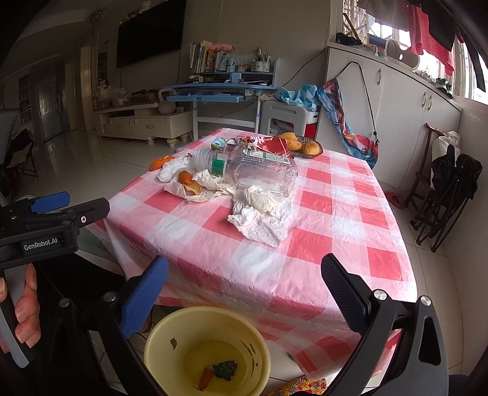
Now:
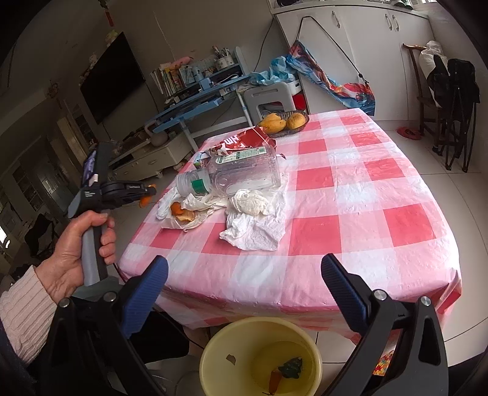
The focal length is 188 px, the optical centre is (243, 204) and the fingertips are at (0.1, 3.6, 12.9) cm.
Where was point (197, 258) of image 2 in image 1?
[197, 230]
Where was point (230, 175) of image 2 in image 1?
[250, 169]
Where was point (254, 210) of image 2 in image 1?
[264, 207]
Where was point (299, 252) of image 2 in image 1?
[296, 255]
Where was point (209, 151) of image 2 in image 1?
[238, 140]
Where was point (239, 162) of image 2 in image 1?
[264, 162]
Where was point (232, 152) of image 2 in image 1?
[260, 150]
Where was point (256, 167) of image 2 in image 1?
[277, 172]
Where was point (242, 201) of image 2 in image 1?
[255, 196]
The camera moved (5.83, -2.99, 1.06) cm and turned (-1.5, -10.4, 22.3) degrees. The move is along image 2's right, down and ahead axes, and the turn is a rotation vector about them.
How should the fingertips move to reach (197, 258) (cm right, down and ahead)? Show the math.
Same point in image 1: (197, 230)
Lens distortion: small
With the camera's turn undone = (197, 230) rotated by (1.5, 10.4, -22.3) degrees = (243, 233)
Disparity in x = 243 - 197 = 46 px
Pixels from centre = 243 - 243 = 0 px
Depth = (focal length × move right - pixels from centre × move ahead) / disparity = (188 × 5.83 - 0 × 1.06) / 46 = (1096.04 - 0) / 46 = 1096.04 / 46 = 23.8 cm
Right of the camera ≈ -6.2 cm
Down from the camera ≈ 7.2 cm
Offset = (right, down, depth) - fingertips = (-6.2, 7.2, 23.8) - (0.1, 3.6, 12.9) = (-6.3, 3.6, 10.9) cm
If I closed now, would that point be between the fingertips? no
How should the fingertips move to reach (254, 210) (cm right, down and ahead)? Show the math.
Same point in image 1: (264, 207)
Lens distortion: small
With the camera's turn undone = (264, 207) rotated by (1.5, 10.4, -22.3) degrees = (297, 187)
Disparity in x = 297 - 254 = 43 px
Pixels from centre = 297 - 243 = 54 px
Depth = (focal length × move right - pixels from centre × move ahead) / disparity = (188 × 5.83 - 54 × 1.06) / 43 = (1096.04 - 57.24) / 43 = 1038.8 / 43 = 24.2 cm
Right of the camera = (x - centre x) × depth / focal length = (254 - 243) × 24.2 / 188 = 1.4 cm
Down from the camera = (y - centre y) × depth / focal length = (210 - 204) × 24.2 / 188 = 0.8 cm
Offset = (right, down, depth) - fingertips = (1.4, 0.8, 24.2) - (0.1, 3.6, 12.9) = (1.3, -2.8, 11.3) cm
If I closed now, would that point be between the fingertips? no
